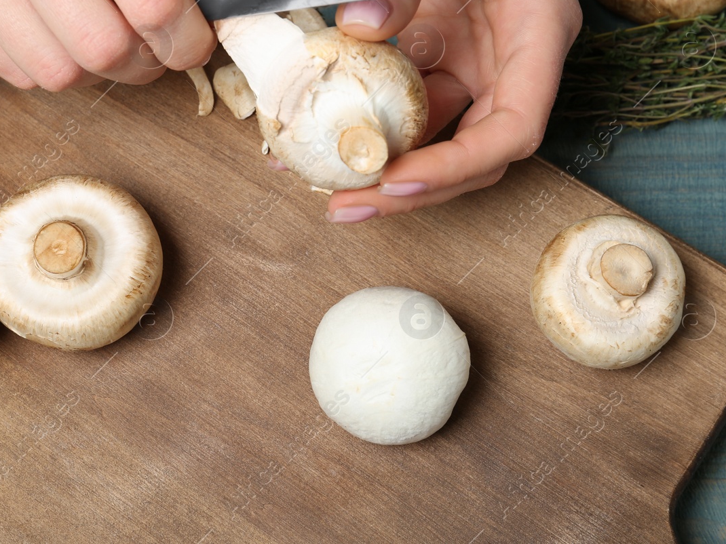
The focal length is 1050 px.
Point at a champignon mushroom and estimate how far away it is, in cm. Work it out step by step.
Position in the image: (328, 98)
Edges: (215, 22), (406, 150)
Size in pixels = sqrt((406 - 215)^2 + (150 - 22)^2) = 230 px
True size ≈ 6.4 cm
Distance from the camera = focal length * true size / size in pixels = 1050 * 6.4 / 230 = 29.2 cm
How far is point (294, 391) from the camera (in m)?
0.348
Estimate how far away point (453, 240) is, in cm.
36.0
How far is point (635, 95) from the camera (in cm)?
38.8
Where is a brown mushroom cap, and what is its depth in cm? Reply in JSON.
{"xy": [70, 262], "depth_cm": 32.3}
